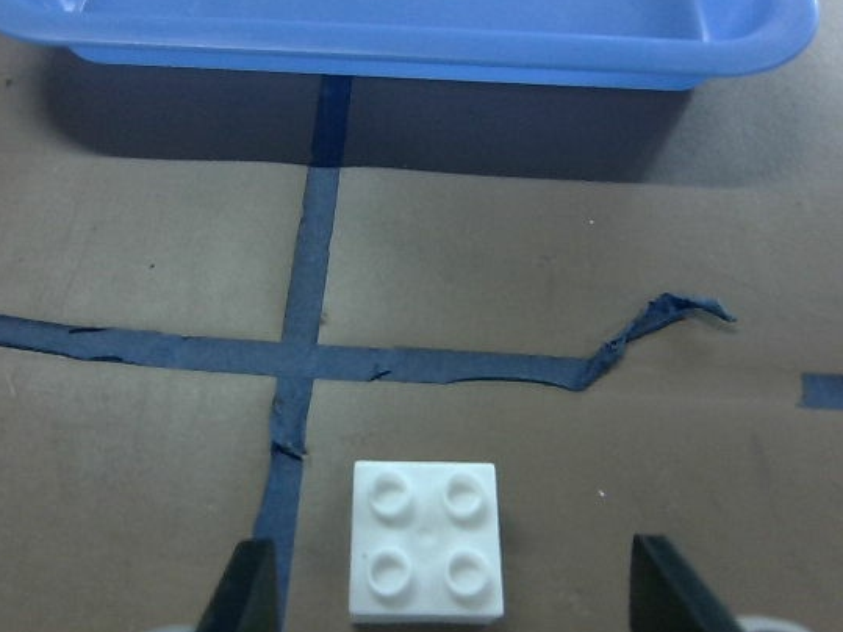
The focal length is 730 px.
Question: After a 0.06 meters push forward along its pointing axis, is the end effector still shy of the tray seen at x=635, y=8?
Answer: Yes.

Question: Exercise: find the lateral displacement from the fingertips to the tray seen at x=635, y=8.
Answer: 7.4 centimeters to the right, more or less.

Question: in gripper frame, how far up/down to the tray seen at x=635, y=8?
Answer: You'd move 15.2 centimeters up.

